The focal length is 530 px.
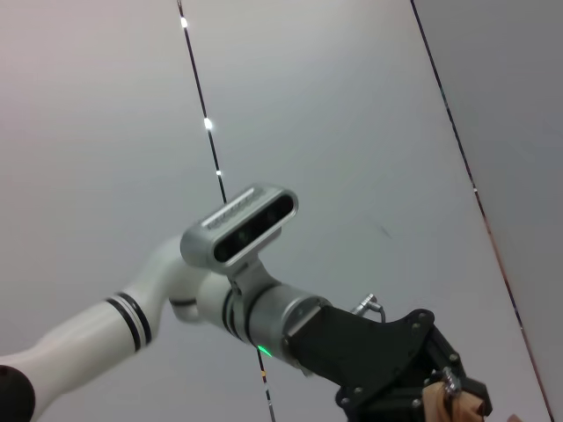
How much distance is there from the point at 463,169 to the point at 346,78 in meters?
0.251

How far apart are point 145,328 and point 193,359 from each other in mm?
283

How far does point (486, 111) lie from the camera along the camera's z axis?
856mm

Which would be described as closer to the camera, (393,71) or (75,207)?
(75,207)

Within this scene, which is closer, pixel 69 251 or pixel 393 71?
pixel 69 251

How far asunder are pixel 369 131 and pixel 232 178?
245mm

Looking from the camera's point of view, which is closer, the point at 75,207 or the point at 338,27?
the point at 75,207

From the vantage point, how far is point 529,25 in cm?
74.7

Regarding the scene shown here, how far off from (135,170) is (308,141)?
0.275 m

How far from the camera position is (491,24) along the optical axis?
2.671 feet

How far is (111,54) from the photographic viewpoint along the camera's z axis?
0.836m

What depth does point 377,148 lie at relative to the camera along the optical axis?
89.1cm

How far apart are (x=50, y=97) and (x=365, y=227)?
0.522m

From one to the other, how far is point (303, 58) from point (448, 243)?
1.285ft

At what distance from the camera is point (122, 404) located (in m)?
0.746

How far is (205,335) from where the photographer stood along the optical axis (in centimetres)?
78.6

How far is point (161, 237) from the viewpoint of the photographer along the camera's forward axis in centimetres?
79.5

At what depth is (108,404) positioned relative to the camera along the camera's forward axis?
743mm

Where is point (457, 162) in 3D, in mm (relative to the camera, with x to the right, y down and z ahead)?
(290, -85, 910)

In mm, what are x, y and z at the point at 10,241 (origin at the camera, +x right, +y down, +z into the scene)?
(-389, 41, 757)

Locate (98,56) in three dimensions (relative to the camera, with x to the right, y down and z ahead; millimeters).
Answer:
(-292, -241, 832)
